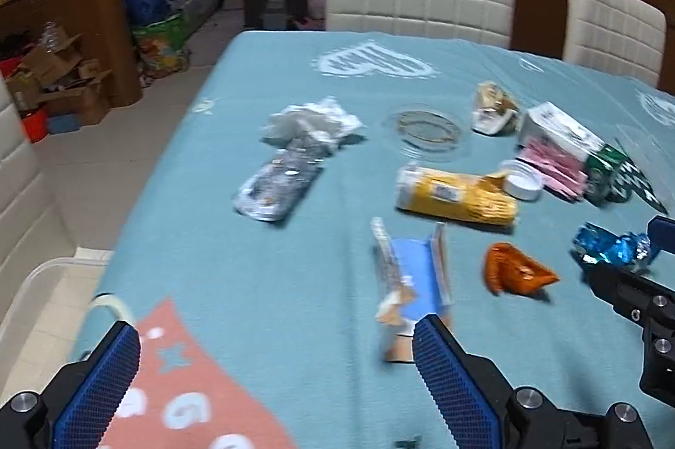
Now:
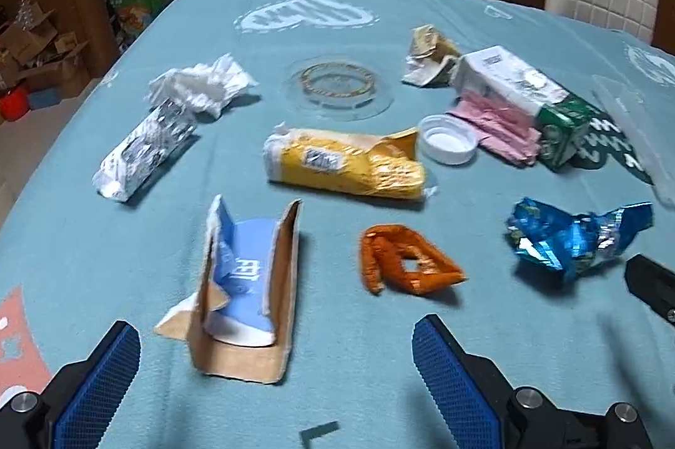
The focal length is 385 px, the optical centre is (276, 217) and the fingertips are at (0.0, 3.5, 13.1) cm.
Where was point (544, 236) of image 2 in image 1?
[600, 250]
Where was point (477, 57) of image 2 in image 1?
[536, 112]
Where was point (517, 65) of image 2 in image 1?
[565, 119]
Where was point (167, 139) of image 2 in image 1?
[306, 168]
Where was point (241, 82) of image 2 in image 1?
[351, 122]
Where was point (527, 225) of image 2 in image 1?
[587, 244]
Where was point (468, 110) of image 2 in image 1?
[531, 156]
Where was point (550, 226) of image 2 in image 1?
[604, 243]
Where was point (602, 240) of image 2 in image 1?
[639, 252]
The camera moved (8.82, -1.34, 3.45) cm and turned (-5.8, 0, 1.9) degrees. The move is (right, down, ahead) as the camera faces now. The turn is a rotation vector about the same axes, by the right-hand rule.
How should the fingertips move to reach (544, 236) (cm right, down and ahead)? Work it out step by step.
In image 1: (600, 250)
Lens distortion: too large to triangulate
Depth: about 15.7 cm
Right of the camera: about 13.3 cm
Down from the camera: about 0.9 cm
Offset = (right, down, depth) - fingertips = (13.3, 0.9, 15.7) - (0.0, 3.5, 13.1) = (13.3, -2.6, 2.6) cm
Would the fingertips close on that exact spot? no
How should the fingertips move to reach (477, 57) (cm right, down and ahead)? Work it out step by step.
In image 1: (536, 112)
Lens distortion: too large to triangulate
Depth: about 24.6 cm
Right of the camera: about 15.4 cm
Down from the camera: about -12.3 cm
Offset = (right, down, depth) - fingertips = (15.4, -12.3, 24.6) - (0.0, 3.5, 13.1) = (15.4, -15.8, 11.5) cm
Would the fingertips close on that exact spot? no
